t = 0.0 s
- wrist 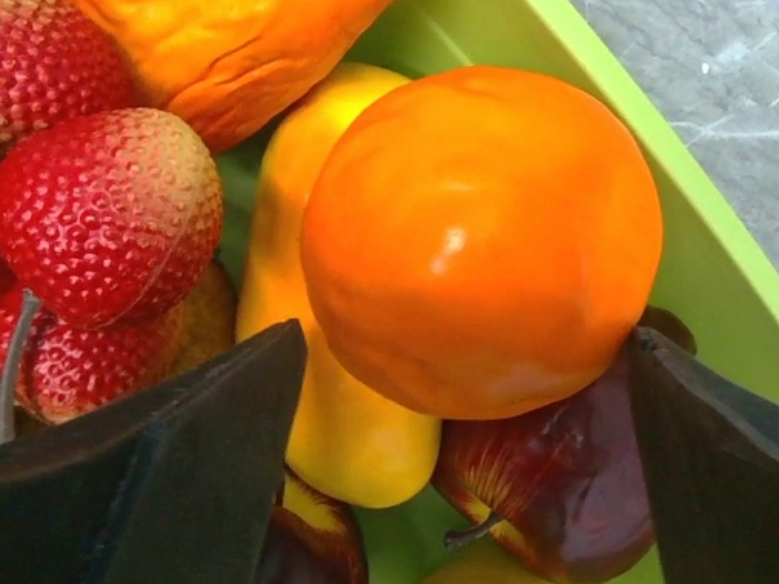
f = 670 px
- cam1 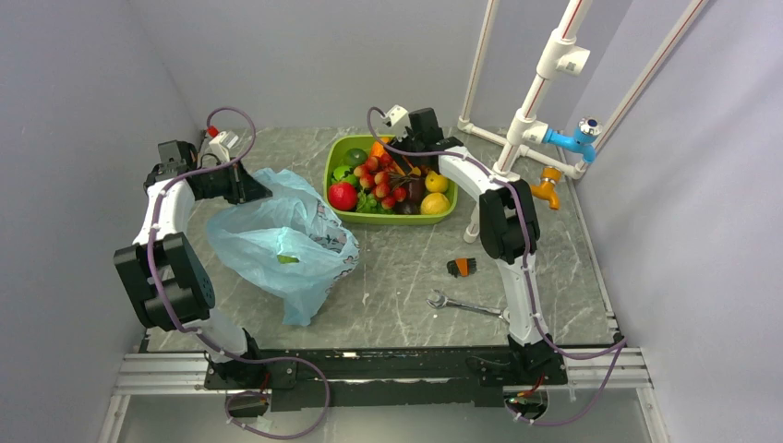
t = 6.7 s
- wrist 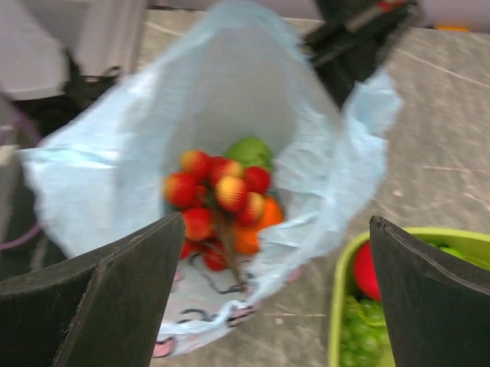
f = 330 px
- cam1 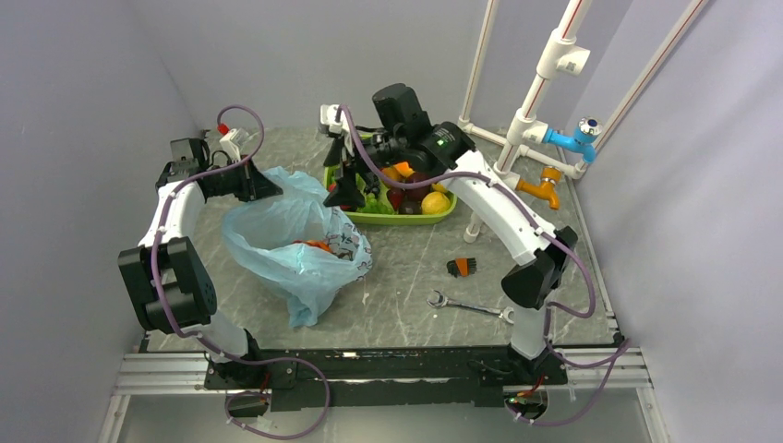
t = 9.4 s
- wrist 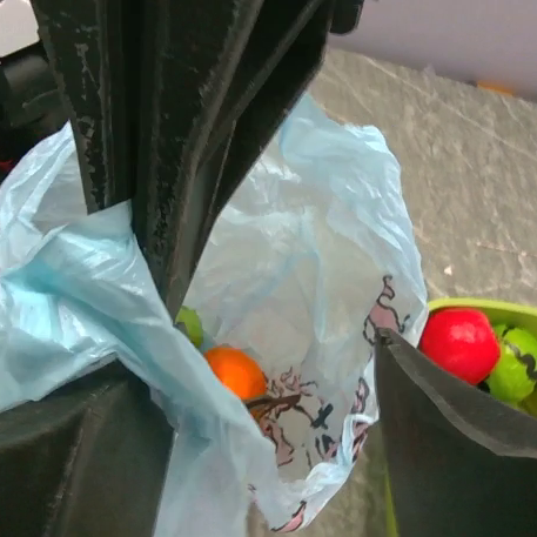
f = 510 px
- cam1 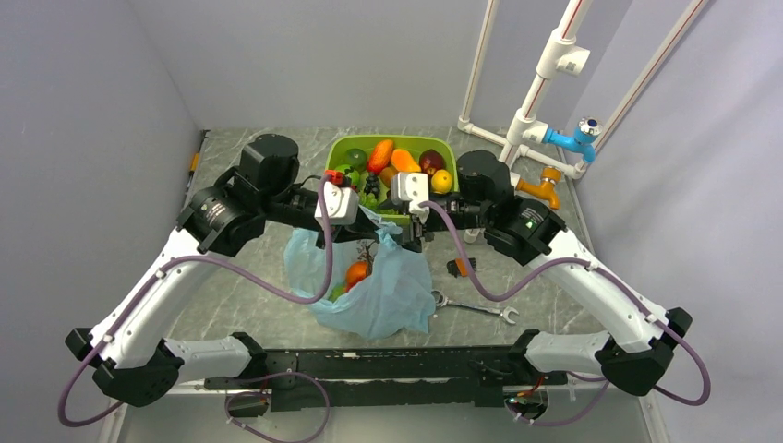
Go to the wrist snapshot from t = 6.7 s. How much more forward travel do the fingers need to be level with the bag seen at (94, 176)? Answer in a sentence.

Along the gripper's pointing direction, the bag seen at (94, 176) lies ahead of the fingertips by 77 millimetres.

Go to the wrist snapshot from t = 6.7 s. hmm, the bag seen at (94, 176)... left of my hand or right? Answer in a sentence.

Relative to the end effector, the bag seen at (94, 176) falls on the left.

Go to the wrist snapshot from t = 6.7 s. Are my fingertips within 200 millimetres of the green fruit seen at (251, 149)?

No

